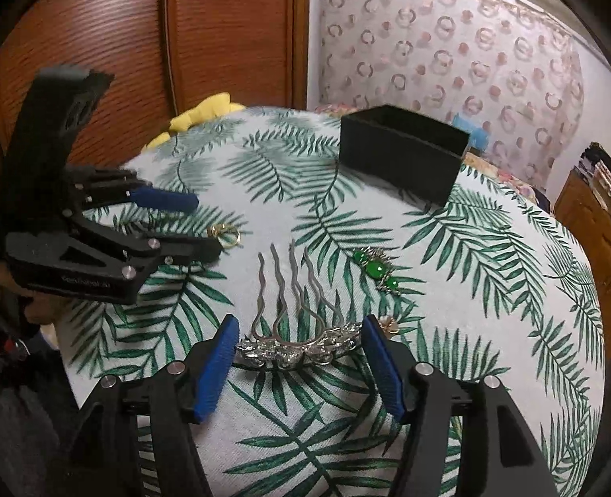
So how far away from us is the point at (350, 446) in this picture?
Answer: The camera is 0.087 m from the point at (350, 446).
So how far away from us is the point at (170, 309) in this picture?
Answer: The camera is 0.137 m from the point at (170, 309).
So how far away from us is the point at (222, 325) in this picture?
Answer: The camera is 0.105 m from the point at (222, 325).
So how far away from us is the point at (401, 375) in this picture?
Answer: The camera is 0.073 m from the point at (401, 375).
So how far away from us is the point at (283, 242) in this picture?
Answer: The camera is 0.179 m from the point at (283, 242).
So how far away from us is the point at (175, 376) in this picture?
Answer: The camera is 0.066 m from the point at (175, 376).
